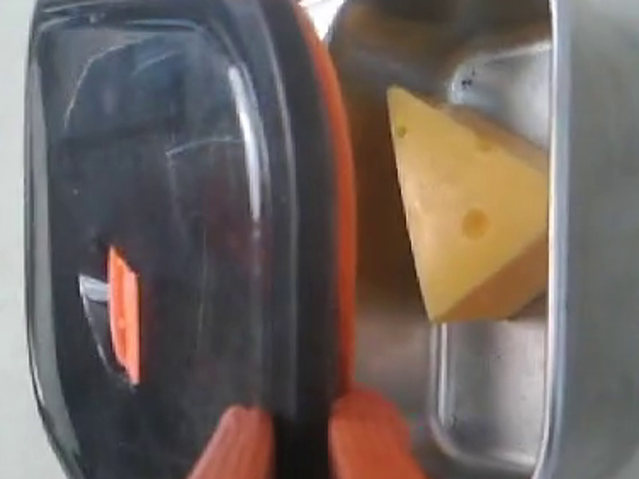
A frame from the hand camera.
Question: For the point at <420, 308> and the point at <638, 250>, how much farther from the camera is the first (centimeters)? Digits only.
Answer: 4

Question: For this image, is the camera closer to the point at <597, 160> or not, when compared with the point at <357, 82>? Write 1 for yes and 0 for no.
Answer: 1

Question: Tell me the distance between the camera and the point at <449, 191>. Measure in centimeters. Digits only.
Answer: 21

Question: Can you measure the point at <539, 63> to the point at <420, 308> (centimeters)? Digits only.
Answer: 7

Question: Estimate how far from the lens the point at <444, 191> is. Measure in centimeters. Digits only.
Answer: 21

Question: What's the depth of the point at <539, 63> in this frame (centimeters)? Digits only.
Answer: 23

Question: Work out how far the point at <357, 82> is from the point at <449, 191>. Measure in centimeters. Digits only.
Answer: 4

